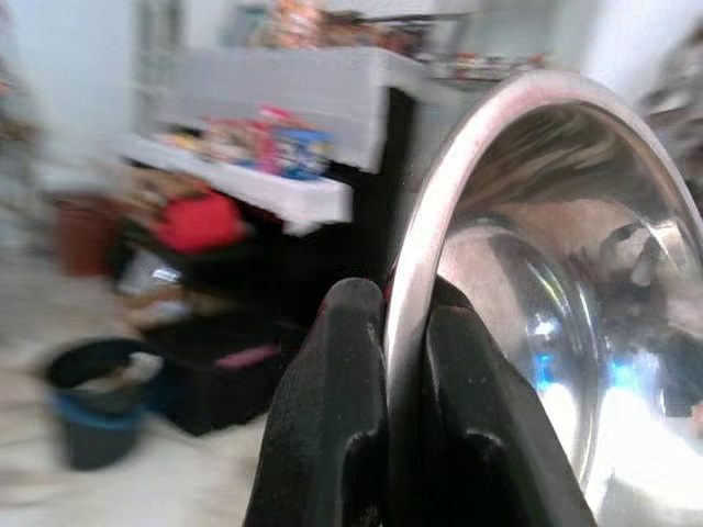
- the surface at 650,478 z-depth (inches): 6.4
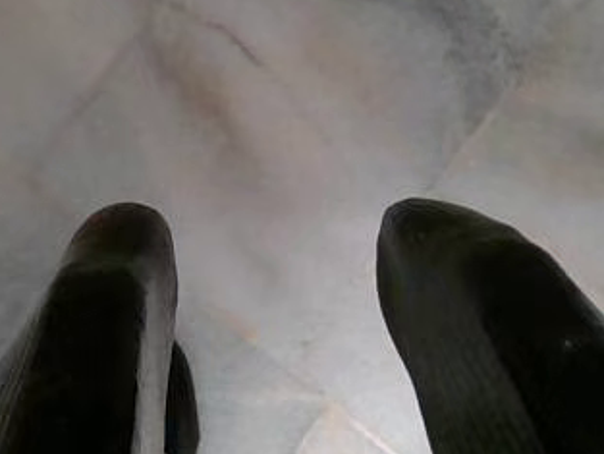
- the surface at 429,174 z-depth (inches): 26.6
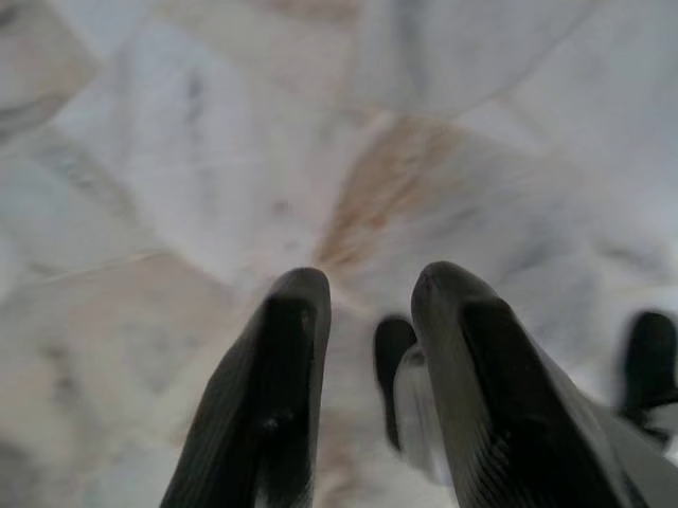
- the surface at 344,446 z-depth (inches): 27.5
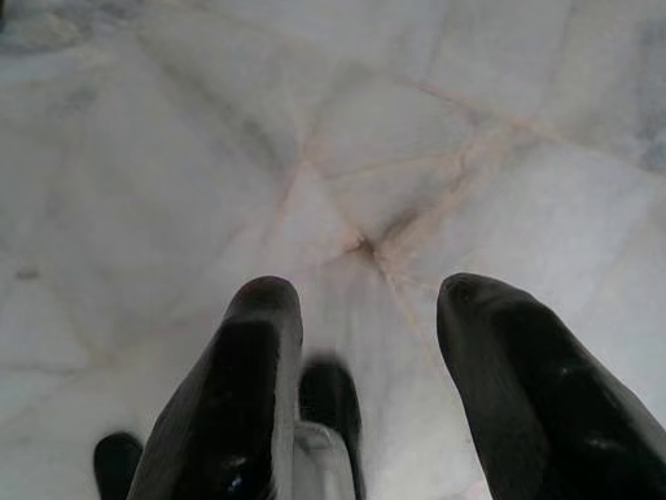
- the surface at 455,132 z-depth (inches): 26.8
